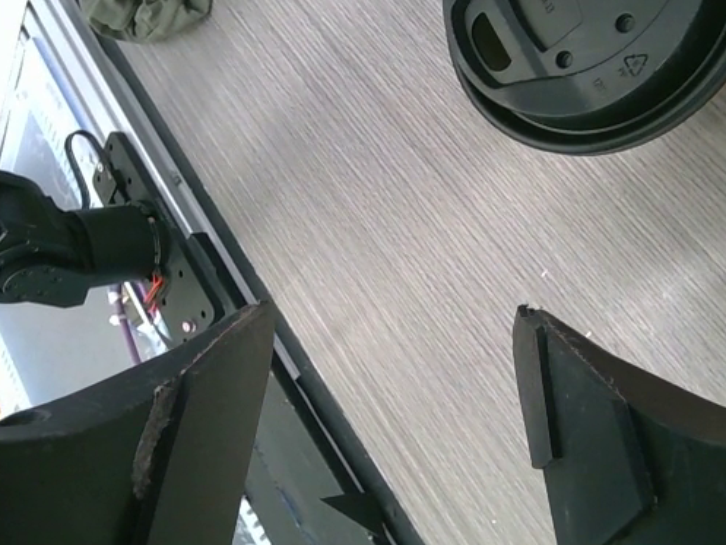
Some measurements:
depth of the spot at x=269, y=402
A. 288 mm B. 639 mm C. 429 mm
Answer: C
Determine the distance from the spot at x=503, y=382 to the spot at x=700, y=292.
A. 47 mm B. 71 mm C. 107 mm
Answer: C
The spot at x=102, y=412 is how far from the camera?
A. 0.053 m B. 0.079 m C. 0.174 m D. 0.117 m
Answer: B
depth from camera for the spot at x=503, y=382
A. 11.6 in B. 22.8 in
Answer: A
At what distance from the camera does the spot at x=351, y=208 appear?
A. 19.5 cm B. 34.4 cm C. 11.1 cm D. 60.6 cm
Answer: B
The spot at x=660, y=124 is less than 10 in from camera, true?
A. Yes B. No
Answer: A
